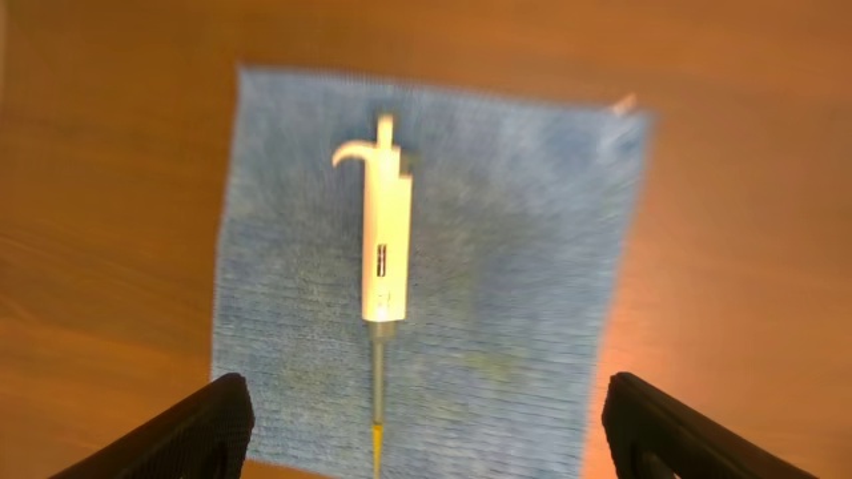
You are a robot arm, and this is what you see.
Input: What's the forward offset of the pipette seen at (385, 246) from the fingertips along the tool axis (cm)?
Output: 18.0 centimeters
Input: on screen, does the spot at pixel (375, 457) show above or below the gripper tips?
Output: below
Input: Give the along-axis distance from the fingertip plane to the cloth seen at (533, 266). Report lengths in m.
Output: 0.195 meters
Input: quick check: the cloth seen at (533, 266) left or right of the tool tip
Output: right
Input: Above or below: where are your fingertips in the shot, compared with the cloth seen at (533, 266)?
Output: below
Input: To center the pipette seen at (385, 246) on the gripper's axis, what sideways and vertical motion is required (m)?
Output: left: 0.032 meters, then down: 0.056 meters
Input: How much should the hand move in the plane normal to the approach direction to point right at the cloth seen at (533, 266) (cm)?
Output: right: 6.9 centimeters, then down: 7.6 centimeters
